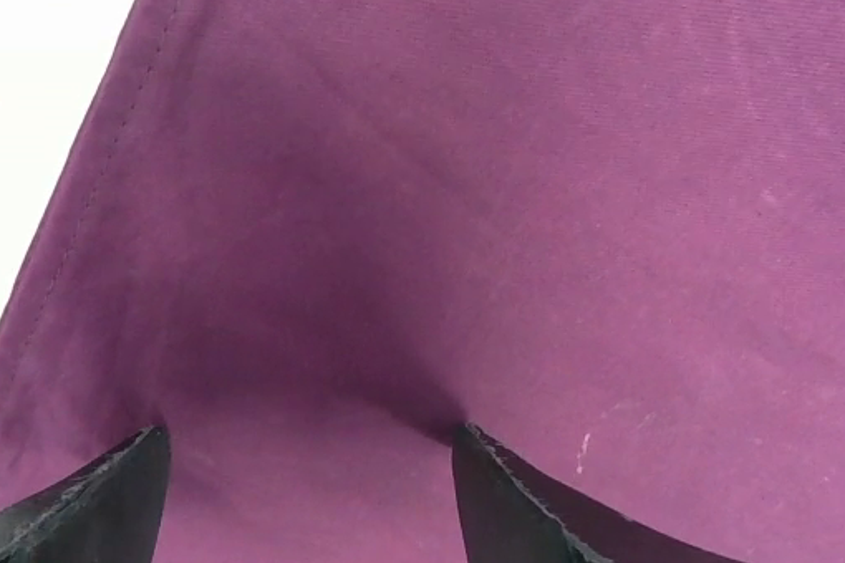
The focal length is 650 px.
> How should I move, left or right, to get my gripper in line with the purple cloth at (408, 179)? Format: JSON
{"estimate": "right"}
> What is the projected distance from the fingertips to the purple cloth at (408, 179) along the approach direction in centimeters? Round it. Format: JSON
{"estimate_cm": 2}
